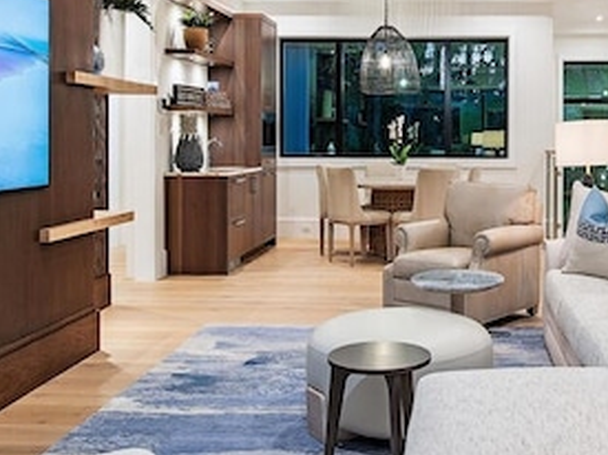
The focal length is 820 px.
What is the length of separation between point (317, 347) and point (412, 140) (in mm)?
6378

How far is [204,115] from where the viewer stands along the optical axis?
8029 millimetres

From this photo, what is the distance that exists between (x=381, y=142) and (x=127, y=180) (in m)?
3.43

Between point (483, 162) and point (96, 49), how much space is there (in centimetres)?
551

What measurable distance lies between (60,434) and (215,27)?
536 centimetres

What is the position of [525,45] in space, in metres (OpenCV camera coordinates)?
(2.47, -2.05, 8.81)

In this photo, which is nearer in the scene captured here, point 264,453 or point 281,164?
point 264,453

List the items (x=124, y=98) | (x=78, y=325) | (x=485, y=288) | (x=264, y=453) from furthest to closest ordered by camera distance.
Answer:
(x=124, y=98) > (x=78, y=325) > (x=485, y=288) > (x=264, y=453)

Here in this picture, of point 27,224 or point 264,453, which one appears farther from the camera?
point 27,224

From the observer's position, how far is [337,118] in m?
9.43

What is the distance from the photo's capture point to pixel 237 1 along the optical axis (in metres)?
8.98

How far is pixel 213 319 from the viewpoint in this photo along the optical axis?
530cm

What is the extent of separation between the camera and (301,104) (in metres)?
9.52

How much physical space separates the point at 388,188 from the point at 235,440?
185 inches

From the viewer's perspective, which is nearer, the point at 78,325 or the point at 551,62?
the point at 78,325

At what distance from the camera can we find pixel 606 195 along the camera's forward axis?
4.43 metres

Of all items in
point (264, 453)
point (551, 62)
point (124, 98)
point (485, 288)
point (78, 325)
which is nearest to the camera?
point (264, 453)

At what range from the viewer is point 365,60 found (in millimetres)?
7845

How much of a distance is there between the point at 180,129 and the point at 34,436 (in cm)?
441

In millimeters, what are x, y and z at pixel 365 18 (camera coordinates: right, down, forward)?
(706, -2388, 9175)

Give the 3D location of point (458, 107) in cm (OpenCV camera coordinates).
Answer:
(177, -138, 916)

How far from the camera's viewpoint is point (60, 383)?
160 inches

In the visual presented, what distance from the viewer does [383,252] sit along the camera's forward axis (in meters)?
7.81
